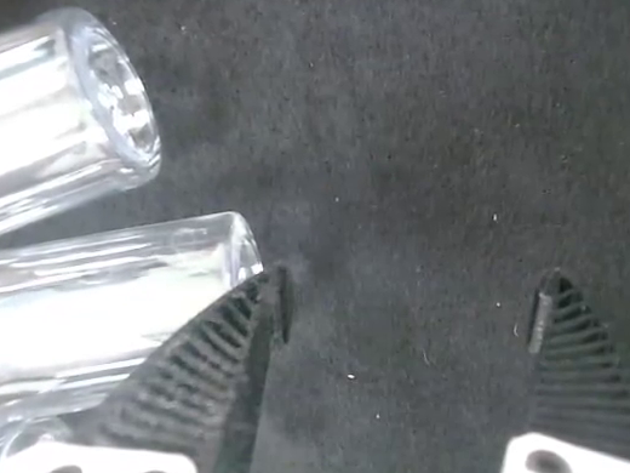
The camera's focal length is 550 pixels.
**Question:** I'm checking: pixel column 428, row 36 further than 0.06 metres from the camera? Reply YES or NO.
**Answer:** YES

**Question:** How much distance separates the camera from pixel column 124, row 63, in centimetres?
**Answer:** 14.2 centimetres, roughly.

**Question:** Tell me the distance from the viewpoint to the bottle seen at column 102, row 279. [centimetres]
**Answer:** I'd say 14.8 centimetres.

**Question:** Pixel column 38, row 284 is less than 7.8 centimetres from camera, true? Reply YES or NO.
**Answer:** NO

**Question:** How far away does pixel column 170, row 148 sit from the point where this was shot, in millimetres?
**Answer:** It's roughly 155 millimetres from the lens.

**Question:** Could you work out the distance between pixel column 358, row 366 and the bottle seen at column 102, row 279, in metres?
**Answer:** ~0.076 metres

